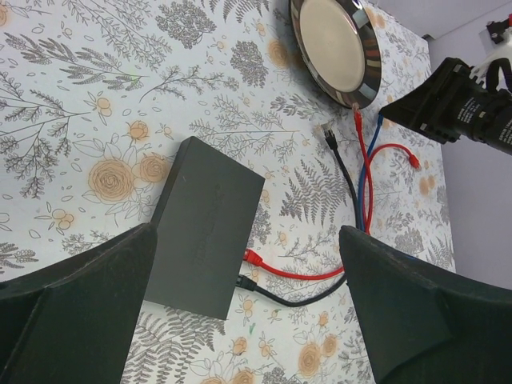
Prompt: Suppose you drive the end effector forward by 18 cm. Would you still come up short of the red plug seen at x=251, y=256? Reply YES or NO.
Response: NO

